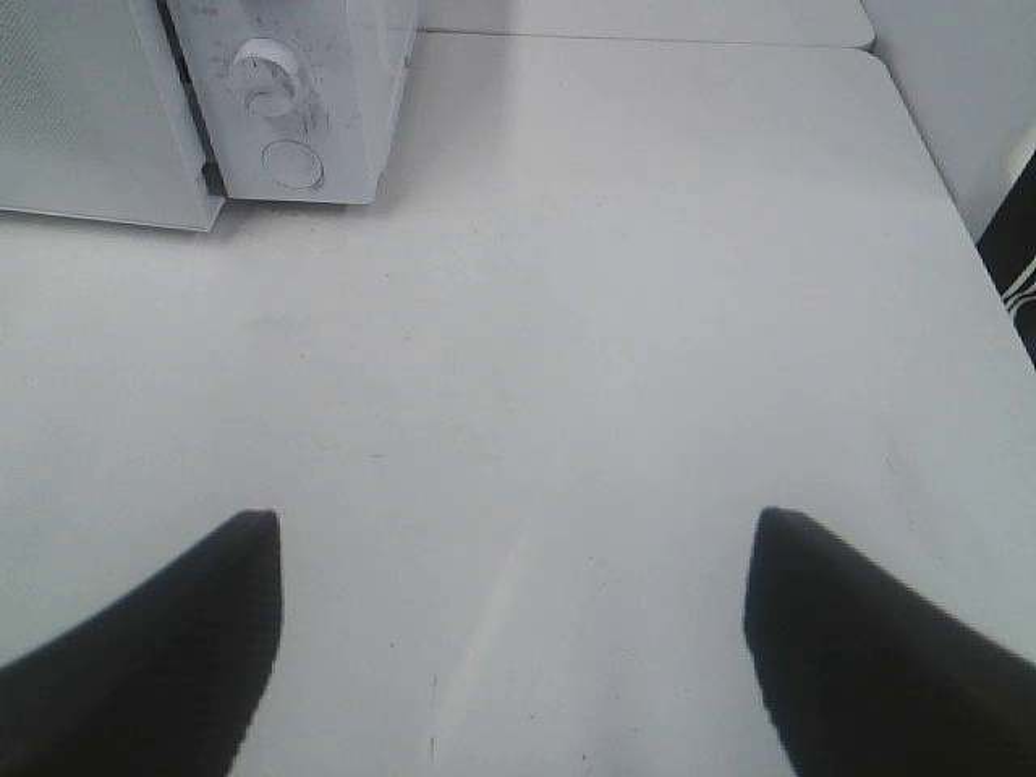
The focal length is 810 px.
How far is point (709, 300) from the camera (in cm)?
48.6
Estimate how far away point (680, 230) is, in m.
0.528
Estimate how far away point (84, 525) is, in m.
0.382
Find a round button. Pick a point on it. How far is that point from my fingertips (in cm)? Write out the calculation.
Where the fingertips would meet: at (519, 566), depth ≈ 12.0 cm
Round button: at (293, 162), depth ≈ 48.8 cm
Forward = object depth - fingertip depth = 48.8 - 12.0 = 36.8 cm
Right of the fingertips ≈ -13.5 cm
Down from the fingertips ≈ -14.8 cm
Straight-line distance = sqrt(forward^2 + right^2 + down^2) = sqrt(36.8^2 + (-13.5)^2 + (-14.8)^2) = 41.9 cm
